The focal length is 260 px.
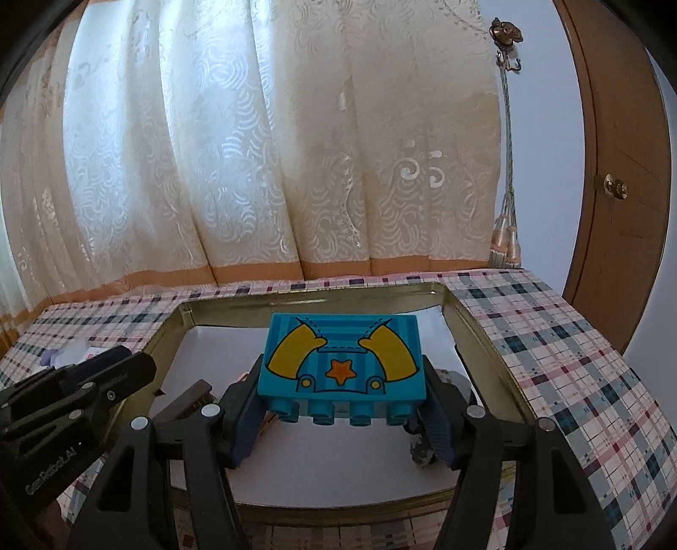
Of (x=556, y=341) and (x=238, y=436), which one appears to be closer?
(x=238, y=436)

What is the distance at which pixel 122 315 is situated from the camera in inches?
12.74

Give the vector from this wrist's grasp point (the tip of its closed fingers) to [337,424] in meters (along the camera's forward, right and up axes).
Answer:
(0.044, -0.004, -0.061)

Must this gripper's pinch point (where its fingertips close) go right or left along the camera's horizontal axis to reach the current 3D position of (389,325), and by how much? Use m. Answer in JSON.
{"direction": "right", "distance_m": 0.019}

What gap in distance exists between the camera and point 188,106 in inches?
9.54

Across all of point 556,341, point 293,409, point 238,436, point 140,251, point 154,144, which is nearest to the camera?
point 238,436

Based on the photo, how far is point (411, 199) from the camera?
0.33 metres

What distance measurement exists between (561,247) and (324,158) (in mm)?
553

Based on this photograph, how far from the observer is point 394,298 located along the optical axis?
0.27 meters

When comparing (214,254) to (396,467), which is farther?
(214,254)

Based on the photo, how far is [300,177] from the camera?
12.55 inches

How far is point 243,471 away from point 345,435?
77 mm

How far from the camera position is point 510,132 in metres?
0.32

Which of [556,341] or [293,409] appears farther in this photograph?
[556,341]

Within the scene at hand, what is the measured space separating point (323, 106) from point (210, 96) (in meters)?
0.15

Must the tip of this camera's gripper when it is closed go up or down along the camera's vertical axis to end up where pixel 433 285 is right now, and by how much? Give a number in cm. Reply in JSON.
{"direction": "up", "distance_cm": 4.3}

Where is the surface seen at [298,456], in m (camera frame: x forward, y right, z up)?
(0.149, -0.029, -0.112)

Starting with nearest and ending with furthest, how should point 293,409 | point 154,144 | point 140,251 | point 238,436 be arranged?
point 238,436
point 293,409
point 154,144
point 140,251

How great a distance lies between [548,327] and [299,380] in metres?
0.31

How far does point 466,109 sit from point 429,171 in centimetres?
11.1

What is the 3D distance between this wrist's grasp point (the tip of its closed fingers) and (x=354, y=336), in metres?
0.03

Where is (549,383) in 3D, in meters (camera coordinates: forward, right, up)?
(0.177, 0.199, -0.088)

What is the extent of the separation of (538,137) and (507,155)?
10.9cm

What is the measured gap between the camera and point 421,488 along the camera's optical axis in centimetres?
12.2

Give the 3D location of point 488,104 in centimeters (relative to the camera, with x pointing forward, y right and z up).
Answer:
(24.5, 20.2, 25.8)

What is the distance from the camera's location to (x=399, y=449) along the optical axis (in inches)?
5.94

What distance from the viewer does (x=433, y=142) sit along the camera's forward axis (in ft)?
0.92
